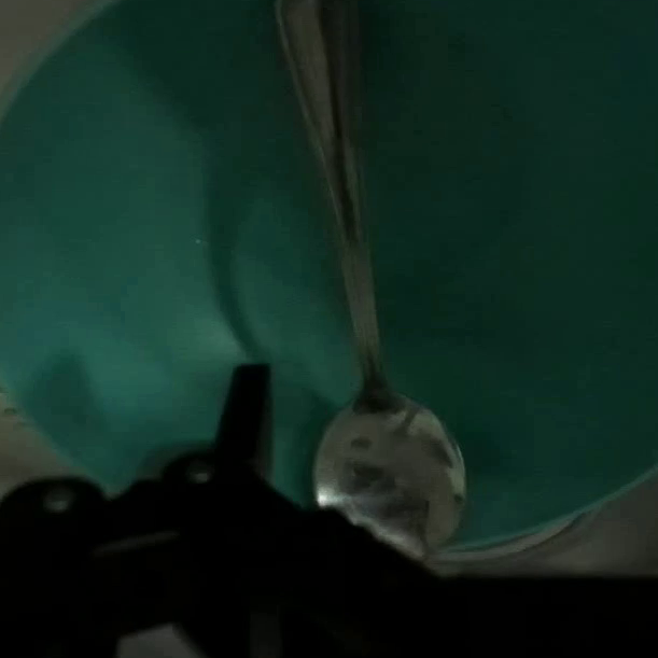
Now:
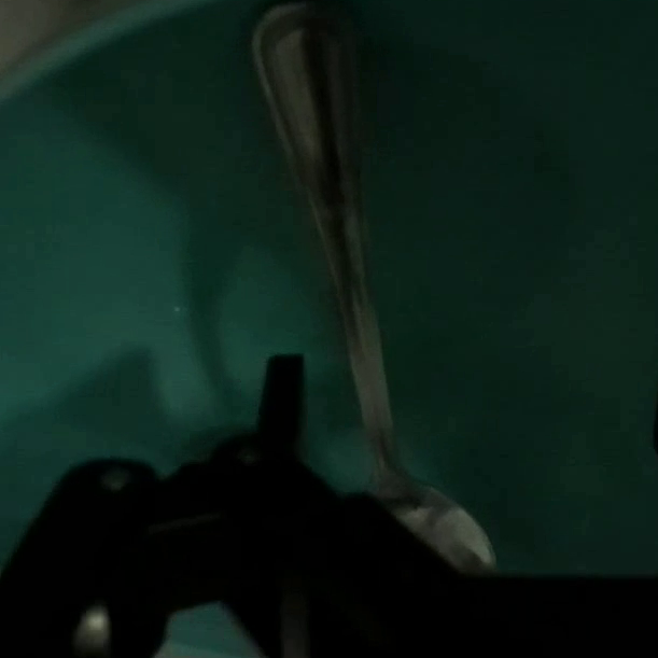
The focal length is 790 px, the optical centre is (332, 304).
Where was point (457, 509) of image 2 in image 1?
[429, 415]
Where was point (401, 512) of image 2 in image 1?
[381, 419]
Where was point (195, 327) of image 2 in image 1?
[213, 258]
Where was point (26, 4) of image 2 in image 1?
out of view
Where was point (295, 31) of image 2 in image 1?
out of view
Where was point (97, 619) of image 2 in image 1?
on the gripper
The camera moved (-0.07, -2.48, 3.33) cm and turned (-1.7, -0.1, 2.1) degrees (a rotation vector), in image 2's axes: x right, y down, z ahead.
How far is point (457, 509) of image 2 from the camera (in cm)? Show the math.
Same point in image 1: (429, 415)
Lens distortion: small
With the camera's turn undone = (429, 415) rotated by (1.7, 0.1, -2.1) degrees = (434, 388)
Shift in y = 388 - 509 = -121 px
Pixels from centre = 388 - 304 = 84 px
Depth = (focal length * move down - pixels from centre * move ahead) / shift = (790 * (-2.48) - 84 * 3.33) / (-121) = (-1959.2 - 279.72) / (-121) = -2238.92 / (-121) = 18.5 cm
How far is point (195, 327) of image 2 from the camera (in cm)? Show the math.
Same point in image 1: (213, 258)
Lens distortion: small
With the camera's turn undone = (213, 258) rotated by (1.7, 0.1, -2.1) degrees = (212, 239)
Shift in y = 239 - 327 = -88 px
Pixels from centre = 239 - 304 = -65 px
Depth = (focal length * move down - pixels from centre * move ahead) / shift = (790 * (-2.48) - (-65) * 3.33) / (-88) = (-1959.2 - (-216.45)) / (-88) = -1742.75 / (-88) = 19.8 cm
